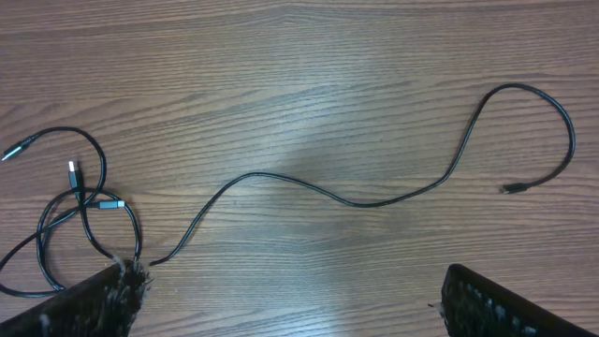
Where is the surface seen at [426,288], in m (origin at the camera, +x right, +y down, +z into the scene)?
(0.166, 0.156, 0.387)

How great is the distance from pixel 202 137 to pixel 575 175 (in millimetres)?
469

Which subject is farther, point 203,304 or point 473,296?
point 203,304

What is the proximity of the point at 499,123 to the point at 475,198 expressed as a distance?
0.099 meters

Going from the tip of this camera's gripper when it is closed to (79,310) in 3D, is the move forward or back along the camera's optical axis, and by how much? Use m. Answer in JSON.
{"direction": "back", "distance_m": 0.029}

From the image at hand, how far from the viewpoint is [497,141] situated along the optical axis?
37.6 centimetres

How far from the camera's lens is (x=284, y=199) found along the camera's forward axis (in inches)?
15.15

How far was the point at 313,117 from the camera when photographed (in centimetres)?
37.9

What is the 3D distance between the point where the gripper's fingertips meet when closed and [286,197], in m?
0.290

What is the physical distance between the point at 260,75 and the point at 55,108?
267 millimetres

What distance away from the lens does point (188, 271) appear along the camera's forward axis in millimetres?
392

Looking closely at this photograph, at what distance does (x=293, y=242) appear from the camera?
388 millimetres

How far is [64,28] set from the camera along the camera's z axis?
38.0 cm

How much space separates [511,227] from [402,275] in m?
0.150

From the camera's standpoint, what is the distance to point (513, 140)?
0.375 meters

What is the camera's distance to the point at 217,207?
15.25 inches

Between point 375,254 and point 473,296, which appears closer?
point 473,296

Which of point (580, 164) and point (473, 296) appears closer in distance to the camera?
point (473, 296)

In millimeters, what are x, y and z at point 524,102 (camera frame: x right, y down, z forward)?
(282, -80, 372)

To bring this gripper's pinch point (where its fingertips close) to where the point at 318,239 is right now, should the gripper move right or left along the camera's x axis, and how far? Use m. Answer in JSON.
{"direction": "right", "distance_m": 0.028}

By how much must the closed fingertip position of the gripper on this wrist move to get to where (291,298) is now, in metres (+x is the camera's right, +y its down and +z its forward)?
(-0.007, 0.134, 0.297)

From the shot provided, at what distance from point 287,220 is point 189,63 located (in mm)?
233

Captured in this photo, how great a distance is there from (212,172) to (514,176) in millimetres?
379

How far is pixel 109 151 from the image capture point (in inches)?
15.22

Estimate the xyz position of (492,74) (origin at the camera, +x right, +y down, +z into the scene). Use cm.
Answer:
(24.2, -11.5, 37.2)
